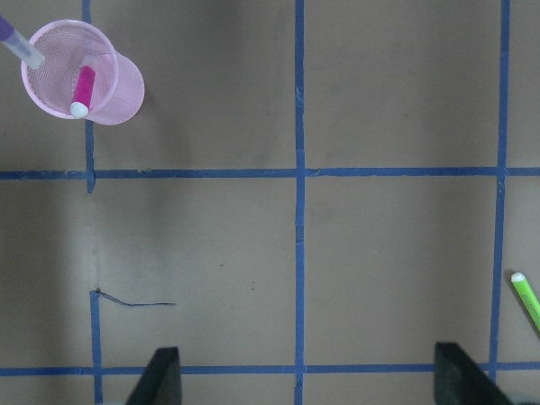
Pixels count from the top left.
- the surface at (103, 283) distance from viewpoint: 506 millimetres
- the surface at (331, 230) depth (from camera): 501 millimetres
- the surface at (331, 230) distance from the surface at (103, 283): 282 millimetres
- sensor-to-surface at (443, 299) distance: 508 millimetres
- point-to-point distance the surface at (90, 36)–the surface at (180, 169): 166 millimetres
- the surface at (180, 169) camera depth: 495 millimetres
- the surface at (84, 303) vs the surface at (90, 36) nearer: the surface at (90, 36)
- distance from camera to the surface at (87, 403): 519 millimetres
